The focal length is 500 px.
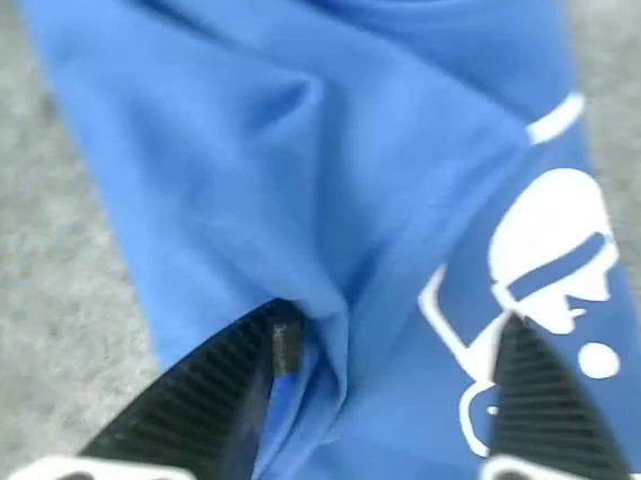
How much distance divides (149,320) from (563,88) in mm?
128

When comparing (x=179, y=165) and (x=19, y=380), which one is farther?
(x=19, y=380)

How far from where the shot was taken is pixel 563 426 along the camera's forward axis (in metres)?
0.085

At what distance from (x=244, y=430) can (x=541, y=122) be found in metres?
0.096

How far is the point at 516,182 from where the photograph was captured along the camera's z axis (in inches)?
4.93

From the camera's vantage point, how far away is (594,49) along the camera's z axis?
12.6cm

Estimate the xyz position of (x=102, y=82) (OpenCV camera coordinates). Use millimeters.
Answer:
(-50, -37, 119)

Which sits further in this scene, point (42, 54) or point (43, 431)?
point (43, 431)

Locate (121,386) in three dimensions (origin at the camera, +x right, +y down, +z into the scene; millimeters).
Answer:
(-66, 49, 173)

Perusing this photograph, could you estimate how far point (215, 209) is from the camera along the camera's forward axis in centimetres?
12.6

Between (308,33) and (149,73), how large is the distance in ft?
0.124

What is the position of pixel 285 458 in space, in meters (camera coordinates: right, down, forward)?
(-0.010, 0.065, 0.152)

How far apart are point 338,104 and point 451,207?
0.038 m

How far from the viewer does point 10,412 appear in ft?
0.583

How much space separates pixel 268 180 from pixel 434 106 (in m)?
0.043

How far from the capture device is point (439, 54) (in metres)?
0.117

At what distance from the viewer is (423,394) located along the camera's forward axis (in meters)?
0.148

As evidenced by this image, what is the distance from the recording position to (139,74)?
4.62 inches

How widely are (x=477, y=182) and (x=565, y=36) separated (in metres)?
0.040

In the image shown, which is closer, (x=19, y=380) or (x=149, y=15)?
(x=149, y=15)

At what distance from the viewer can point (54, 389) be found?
173mm
